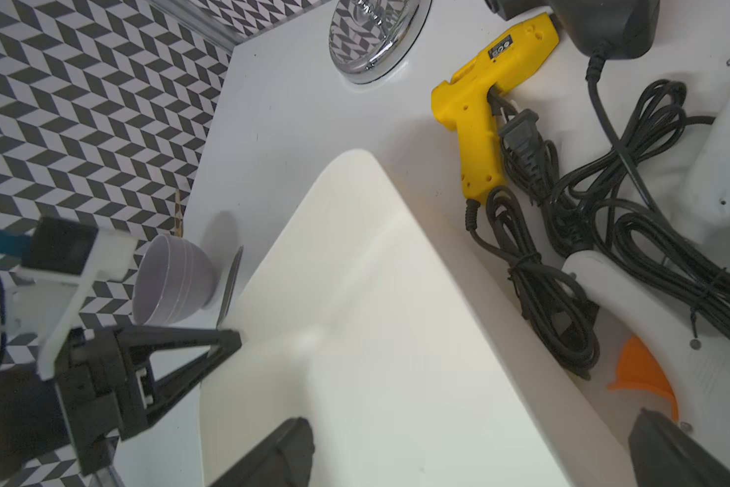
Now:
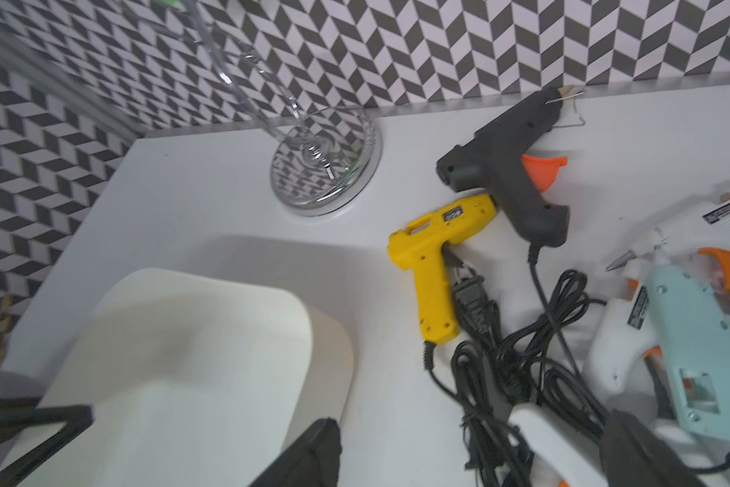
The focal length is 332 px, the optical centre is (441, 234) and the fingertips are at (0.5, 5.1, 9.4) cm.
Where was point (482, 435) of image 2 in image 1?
[530, 286]
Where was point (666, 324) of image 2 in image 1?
out of view
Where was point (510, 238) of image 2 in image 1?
[578, 67]
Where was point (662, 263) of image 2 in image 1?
out of view
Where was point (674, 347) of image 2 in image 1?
out of view
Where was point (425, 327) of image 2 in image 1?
[465, 184]
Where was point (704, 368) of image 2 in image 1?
out of view
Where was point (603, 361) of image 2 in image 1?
[705, 184]
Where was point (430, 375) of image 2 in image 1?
[473, 234]
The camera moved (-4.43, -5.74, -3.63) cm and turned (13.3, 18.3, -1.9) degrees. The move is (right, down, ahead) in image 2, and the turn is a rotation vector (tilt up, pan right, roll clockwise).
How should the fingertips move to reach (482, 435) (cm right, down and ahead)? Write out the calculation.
Same point in image 1: (530, 286)
Lens distortion: small, but non-square pixels can throw off triangulation
Estimated depth ≈ 24.1 cm
Right of the camera ≈ 2.9 cm
Down from the camera ≈ 13.6 cm
Offset = (right, down, depth) - fingertips = (2.9, 13.6, 24.1) - (0.5, 5.1, 9.4) = (2.4, 8.5, 14.7) cm
Between the fingers? no
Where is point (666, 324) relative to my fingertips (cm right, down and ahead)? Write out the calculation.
Same point in image 1: out of view, so can't triangulate
Estimated depth ≈ 21.5 cm
Right of the camera ≈ 14.5 cm
Down from the camera ≈ 5.4 cm
Offset = (right, down, depth) - fingertips = (14.5, 5.4, 21.5) - (0.5, 5.1, 9.4) = (14.0, 0.3, 12.1) cm
Between the fingers? no
